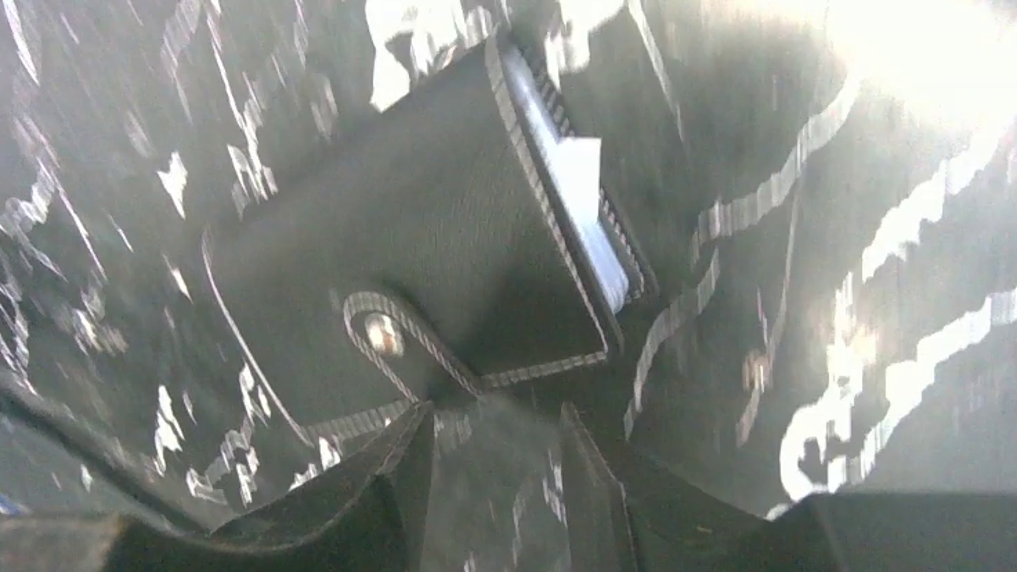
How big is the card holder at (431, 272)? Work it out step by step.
Real size ≈ 11.1 cm
Edge pixels: (271, 389), (599, 163)
Size in pixels = √((599 - 271)² + (389 - 163)²) = 398 px
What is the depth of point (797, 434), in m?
0.151
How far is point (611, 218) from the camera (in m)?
0.146
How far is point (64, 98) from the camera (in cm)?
19.5
